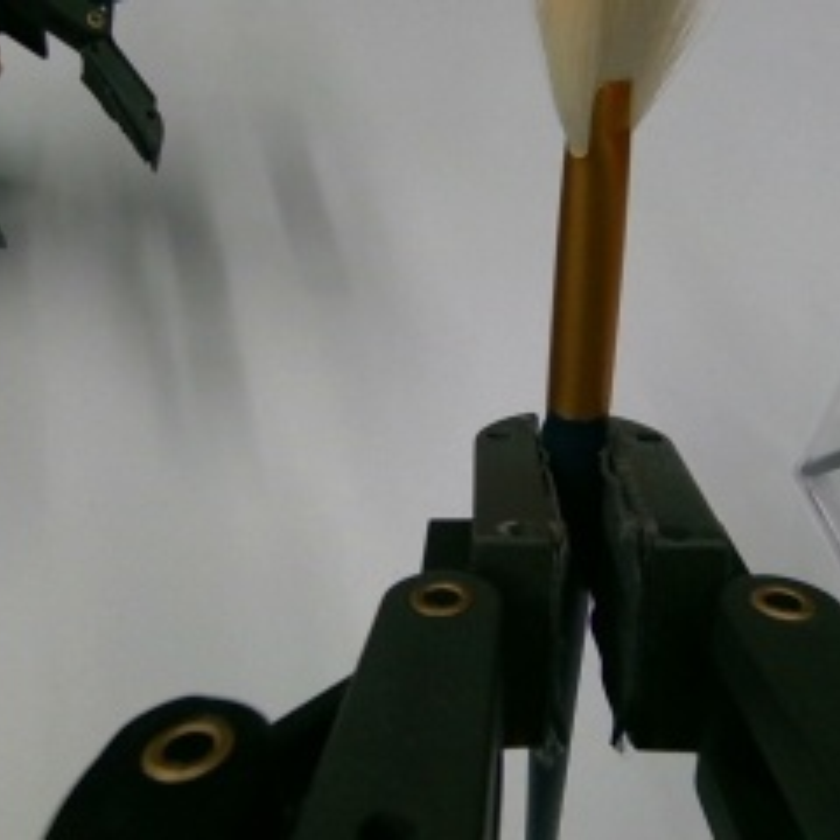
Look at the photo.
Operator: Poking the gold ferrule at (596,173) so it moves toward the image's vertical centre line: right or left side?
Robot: right
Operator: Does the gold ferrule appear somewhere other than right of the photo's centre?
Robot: no
